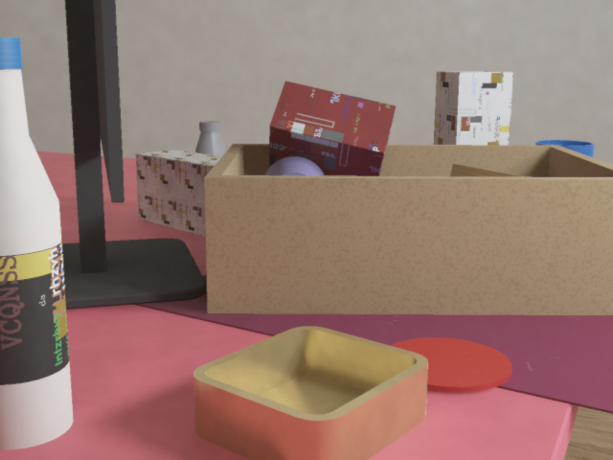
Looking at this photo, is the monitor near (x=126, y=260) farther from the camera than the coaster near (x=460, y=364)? yes
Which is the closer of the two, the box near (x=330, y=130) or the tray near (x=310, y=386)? tray
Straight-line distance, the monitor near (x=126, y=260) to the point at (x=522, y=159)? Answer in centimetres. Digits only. 46.0
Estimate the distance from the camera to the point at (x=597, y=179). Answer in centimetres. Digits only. 65.6
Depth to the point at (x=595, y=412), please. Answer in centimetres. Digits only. 209.3
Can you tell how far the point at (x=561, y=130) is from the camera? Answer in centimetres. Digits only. 398.4
